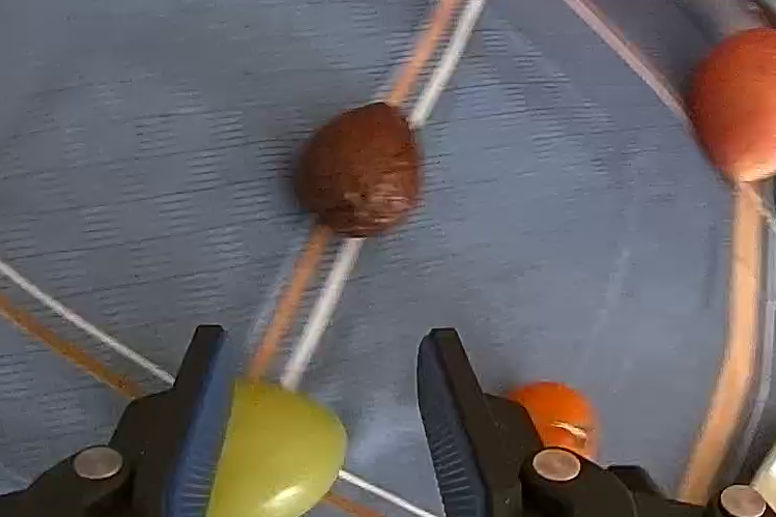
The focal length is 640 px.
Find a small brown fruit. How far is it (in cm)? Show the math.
Location: (357, 168)
Opposite edges: (296, 195), (419, 152)
Apparent size = sqrt((419 - 296)^2 + (195 - 152)^2) = 130 px
Actual size ≈ 3.5 cm
Distance from the camera = focal length * actual size / apparent size = 640 * 3.5 / 130 = 17.2 cm
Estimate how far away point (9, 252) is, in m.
0.140
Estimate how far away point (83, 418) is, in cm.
13.7
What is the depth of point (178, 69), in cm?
17.2
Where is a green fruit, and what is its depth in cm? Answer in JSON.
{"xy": [283, 449], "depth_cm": 13.0}
